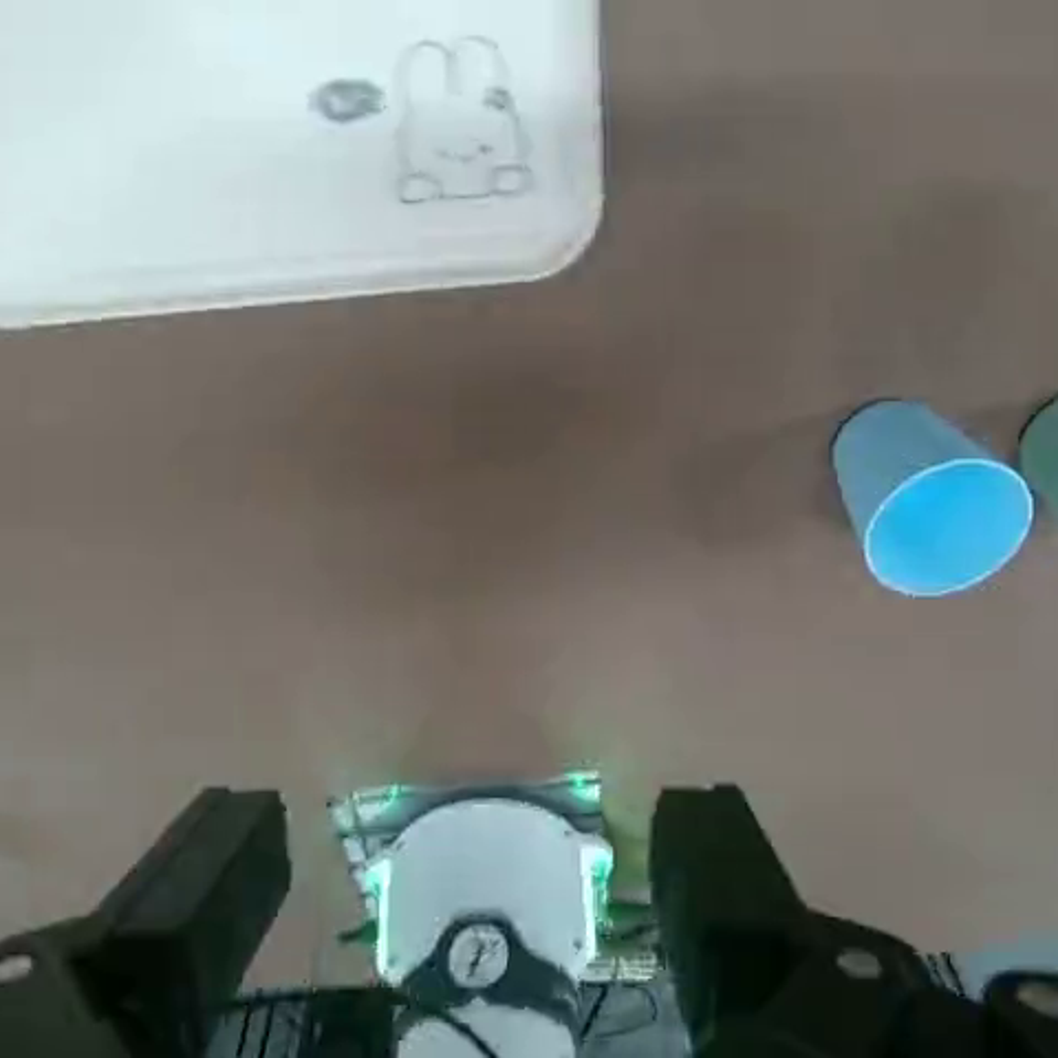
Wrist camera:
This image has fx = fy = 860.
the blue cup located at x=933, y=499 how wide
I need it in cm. 7.0 centimeters
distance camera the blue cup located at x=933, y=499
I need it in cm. 43.7 centimeters
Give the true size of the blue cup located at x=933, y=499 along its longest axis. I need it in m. 0.104 meters
